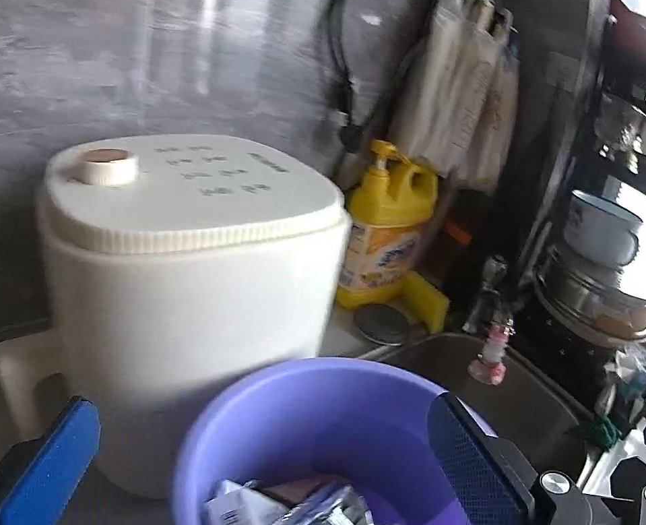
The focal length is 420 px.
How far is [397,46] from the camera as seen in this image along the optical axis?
1.646ft

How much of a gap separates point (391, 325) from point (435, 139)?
265 millimetres

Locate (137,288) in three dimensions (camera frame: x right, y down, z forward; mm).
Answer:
(-89, 12, 184)

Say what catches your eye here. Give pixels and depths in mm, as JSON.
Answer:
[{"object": "white lidded appliance", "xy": [195, 283], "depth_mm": 197}, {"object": "round lilac plastic bucket", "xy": [195, 499], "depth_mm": 161}]

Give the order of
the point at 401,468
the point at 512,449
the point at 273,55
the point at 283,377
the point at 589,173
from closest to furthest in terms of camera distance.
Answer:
the point at 512,449 < the point at 283,377 < the point at 401,468 < the point at 273,55 < the point at 589,173

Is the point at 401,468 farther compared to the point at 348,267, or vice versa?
the point at 348,267

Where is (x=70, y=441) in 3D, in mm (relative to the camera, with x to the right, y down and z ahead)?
(-61, 45, 81)

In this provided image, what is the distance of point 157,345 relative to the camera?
0.204 metres

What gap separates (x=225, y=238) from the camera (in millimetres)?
200

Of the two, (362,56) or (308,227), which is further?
(362,56)

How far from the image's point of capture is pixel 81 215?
180 mm

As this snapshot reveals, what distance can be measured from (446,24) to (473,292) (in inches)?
16.45

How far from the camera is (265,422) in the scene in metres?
0.248

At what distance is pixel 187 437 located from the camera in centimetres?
18.8

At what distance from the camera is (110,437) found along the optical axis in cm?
24.3

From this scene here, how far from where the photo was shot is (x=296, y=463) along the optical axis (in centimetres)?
29.2

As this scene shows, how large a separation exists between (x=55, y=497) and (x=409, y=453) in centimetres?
25.4

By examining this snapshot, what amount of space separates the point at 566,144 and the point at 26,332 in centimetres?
79.8
